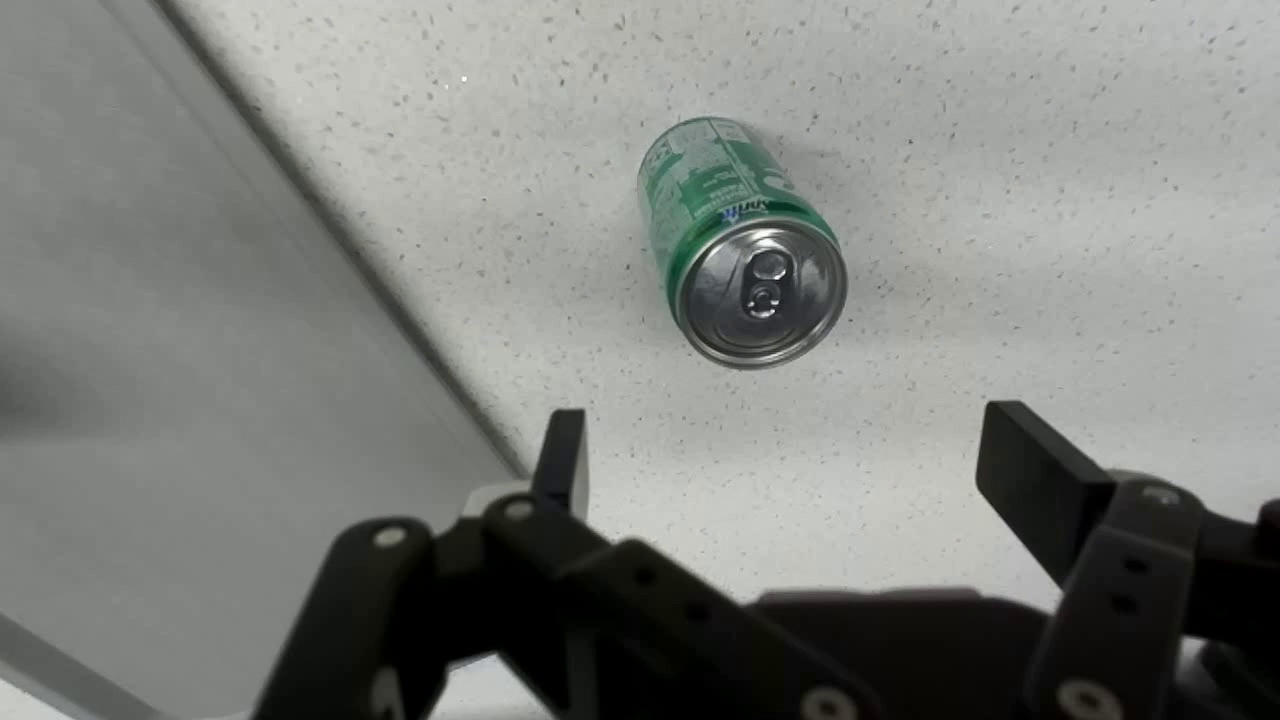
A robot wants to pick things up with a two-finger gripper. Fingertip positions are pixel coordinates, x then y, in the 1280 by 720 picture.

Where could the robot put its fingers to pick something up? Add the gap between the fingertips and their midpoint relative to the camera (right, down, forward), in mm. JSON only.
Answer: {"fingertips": [[641, 309], [841, 194]], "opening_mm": 78, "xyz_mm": [32, -34, 249]}

